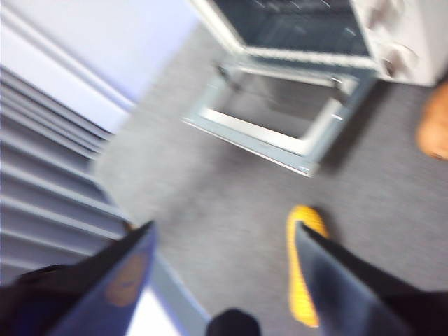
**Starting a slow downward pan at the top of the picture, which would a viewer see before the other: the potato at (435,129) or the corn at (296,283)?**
the potato

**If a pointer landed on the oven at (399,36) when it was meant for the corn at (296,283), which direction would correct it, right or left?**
left

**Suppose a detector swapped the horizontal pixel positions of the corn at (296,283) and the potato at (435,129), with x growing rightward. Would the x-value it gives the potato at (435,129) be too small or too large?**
too small

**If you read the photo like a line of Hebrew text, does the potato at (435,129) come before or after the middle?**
before

